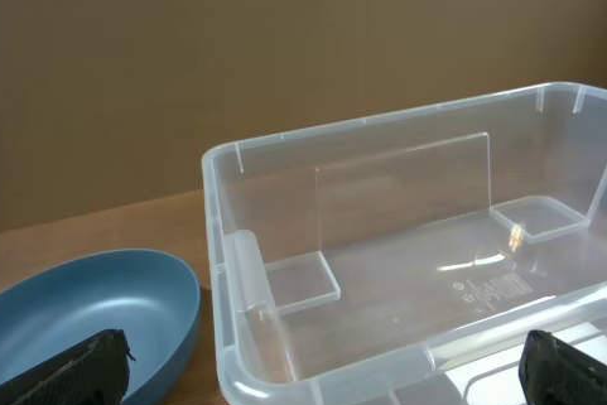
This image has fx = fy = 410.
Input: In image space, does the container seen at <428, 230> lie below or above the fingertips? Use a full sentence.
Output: The container seen at <428, 230> appears above the fingertips in the photo.
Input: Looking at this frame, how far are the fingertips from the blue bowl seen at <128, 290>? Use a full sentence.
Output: The distance separating the blue bowl seen at <128, 290> from the fingertips is 35.3 cm.
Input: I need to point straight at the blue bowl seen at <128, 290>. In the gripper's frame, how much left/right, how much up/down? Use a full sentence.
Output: To center the blue bowl seen at <128, 290> on the tool axis, the gripper moves 19.0 cm to the left and 17.2 cm down.
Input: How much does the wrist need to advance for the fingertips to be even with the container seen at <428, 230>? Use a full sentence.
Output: Counting only the direction the gripper points, the container seen at <428, 230> is ahead of the jaw tips by 32.2 cm.
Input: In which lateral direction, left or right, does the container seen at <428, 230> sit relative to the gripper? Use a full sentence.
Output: With the gripper as reference, the container seen at <428, 230> sits to the right.
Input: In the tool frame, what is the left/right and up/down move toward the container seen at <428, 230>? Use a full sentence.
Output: In the gripper frame, pointing the fingers straight at the container seen at <428, 230> calls for a shift of 11.1 cm to the right and 15.1 cm down.
